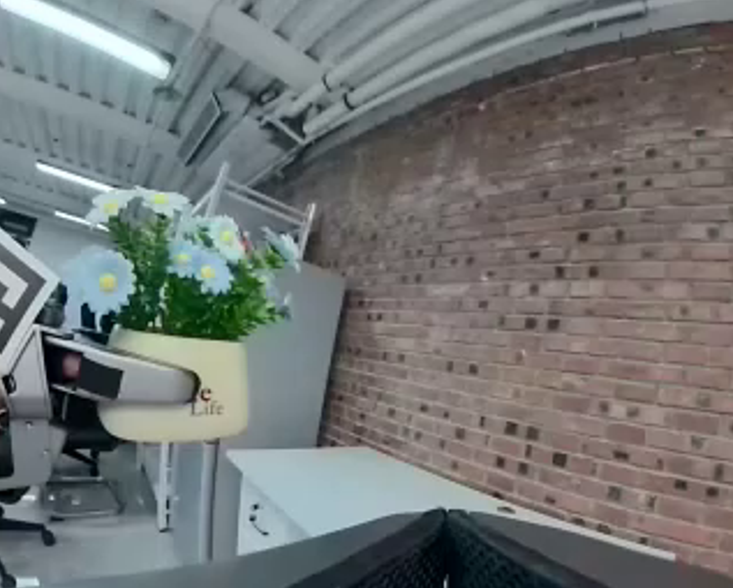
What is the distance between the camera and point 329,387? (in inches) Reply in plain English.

The depth of point 329,387 is 69.9 in.

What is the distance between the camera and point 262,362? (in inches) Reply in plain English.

The depth of point 262,362 is 60.2 in.

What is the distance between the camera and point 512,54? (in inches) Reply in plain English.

The depth of point 512,54 is 53.9 in.

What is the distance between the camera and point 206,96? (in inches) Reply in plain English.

The depth of point 206,96 is 108.7 in.

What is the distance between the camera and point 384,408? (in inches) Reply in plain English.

The depth of point 384,408 is 56.6 in.

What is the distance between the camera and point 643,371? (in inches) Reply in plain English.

The depth of point 643,371 is 28.6 in.

